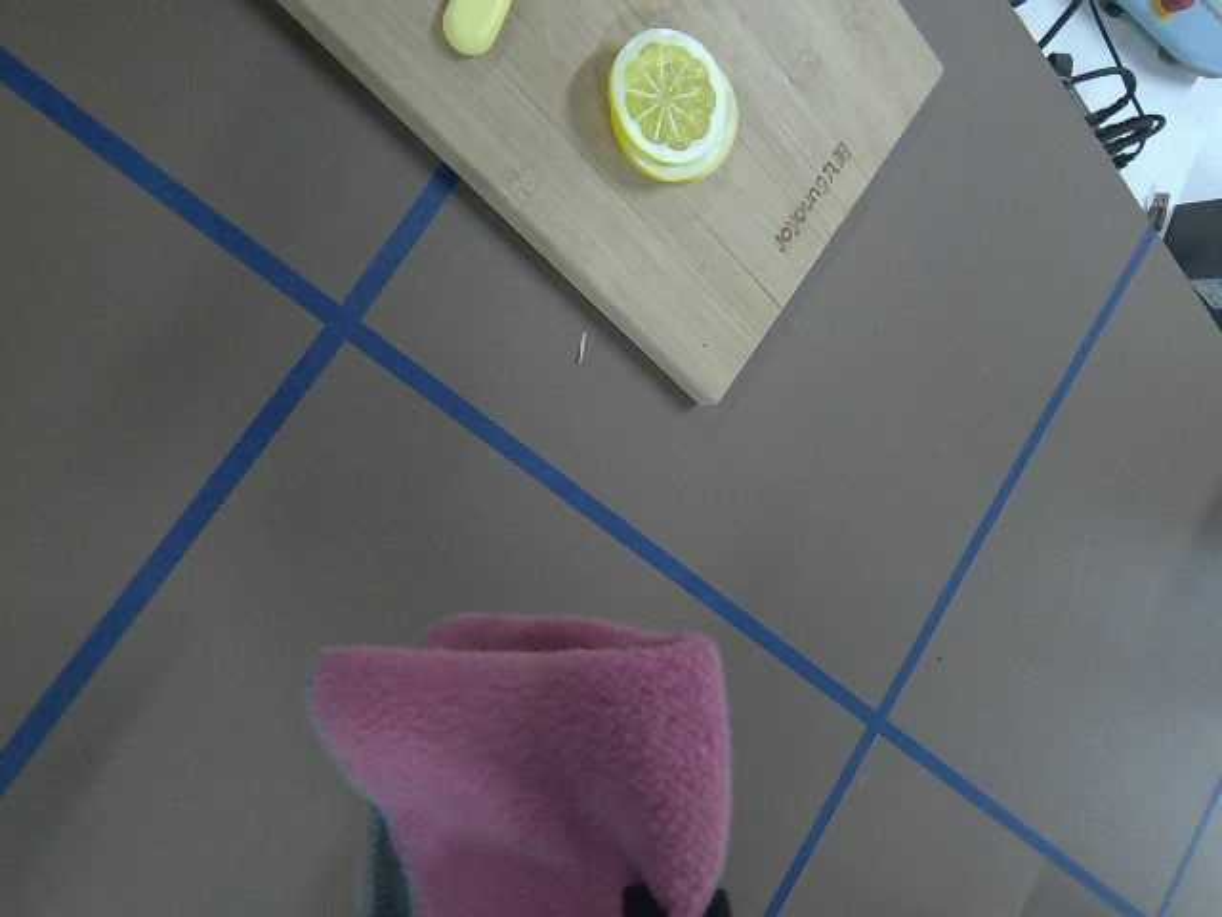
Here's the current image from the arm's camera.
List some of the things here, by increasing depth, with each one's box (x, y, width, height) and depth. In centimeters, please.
lemon slice: [607, 29, 128, 137]; 39.8 cm
lemon slice: [611, 84, 128, 99]; 41.3 cm
wooden cutting board: [283, 0, 658, 403]; 43.5 cm
black cable: [1039, 0, 128, 168]; 66.9 cm

